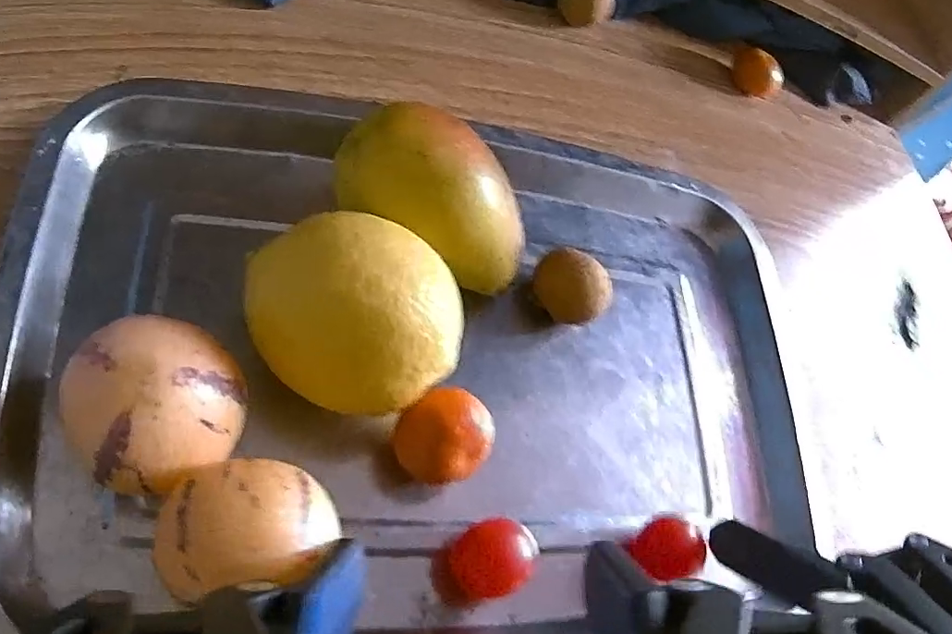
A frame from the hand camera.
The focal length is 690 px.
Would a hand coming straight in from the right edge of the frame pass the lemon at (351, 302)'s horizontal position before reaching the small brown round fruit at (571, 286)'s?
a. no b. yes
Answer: a
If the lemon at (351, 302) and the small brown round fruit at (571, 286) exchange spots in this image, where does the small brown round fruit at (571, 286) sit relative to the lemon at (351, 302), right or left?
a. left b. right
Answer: a
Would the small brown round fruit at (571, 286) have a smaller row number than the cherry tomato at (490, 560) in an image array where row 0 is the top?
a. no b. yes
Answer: b
